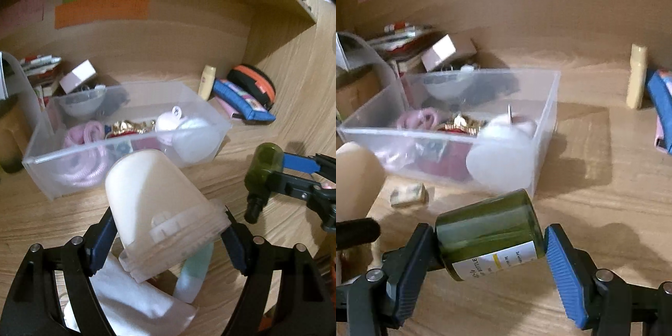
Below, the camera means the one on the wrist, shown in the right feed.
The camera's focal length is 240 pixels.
What is the distance between the camera and the cream bottle seen at [636, 76], in mm?
277 millimeters
Find the true width of the dark green bottle seen at [491, 234]. Use mm.
51 millimeters
depth check: the dark green bottle seen at [491, 234] vs the small packet seen at [409, 194], which is farther
the small packet
